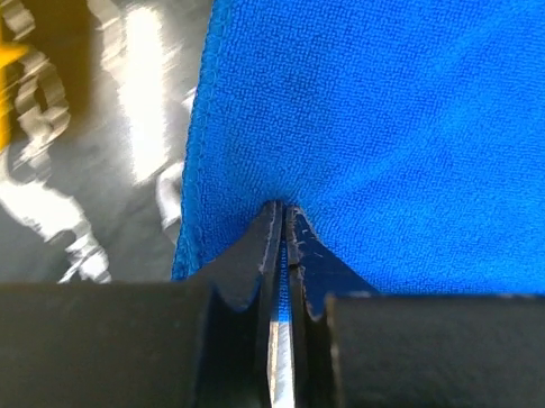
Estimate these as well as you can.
> By how much, and which way, is the blue towel at (424, 73) off to the side of the gripper?
Estimate: 43 millimeters to the right.
> How much more forward travel do the fingers need to be level with the blue towel at (424, 73)?
Around 25 millimeters to go.
